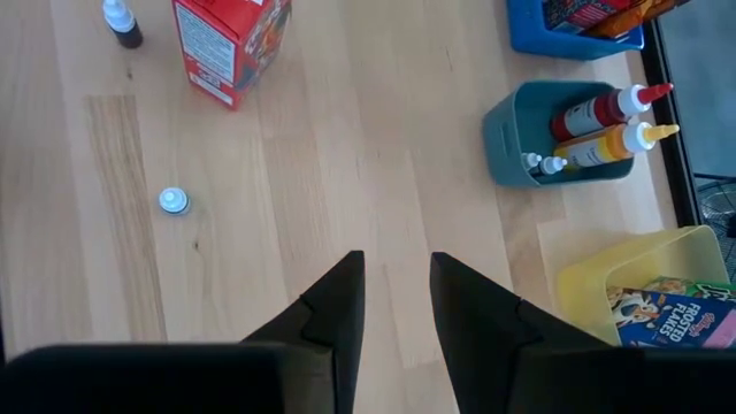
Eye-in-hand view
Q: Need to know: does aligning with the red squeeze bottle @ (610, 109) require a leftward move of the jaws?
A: No
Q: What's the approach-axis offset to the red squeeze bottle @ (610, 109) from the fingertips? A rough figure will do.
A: 0.28 m
